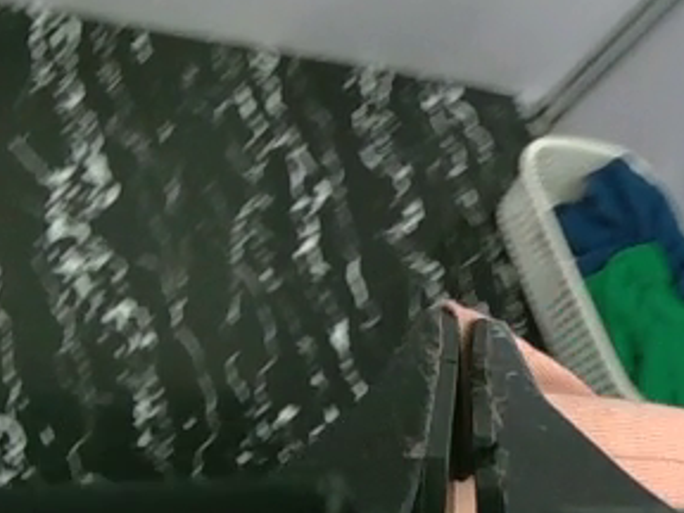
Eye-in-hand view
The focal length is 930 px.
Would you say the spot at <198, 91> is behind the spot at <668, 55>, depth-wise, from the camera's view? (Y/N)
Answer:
N
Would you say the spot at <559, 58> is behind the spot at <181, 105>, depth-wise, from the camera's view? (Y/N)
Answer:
Y
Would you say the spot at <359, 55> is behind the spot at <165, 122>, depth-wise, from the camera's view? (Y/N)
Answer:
Y
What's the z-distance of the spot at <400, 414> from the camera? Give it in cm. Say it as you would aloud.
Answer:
ten centimetres
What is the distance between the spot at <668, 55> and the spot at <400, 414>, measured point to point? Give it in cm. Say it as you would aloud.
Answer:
one hundred nine centimetres
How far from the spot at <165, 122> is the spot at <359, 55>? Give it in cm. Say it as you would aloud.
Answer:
twenty-seven centimetres
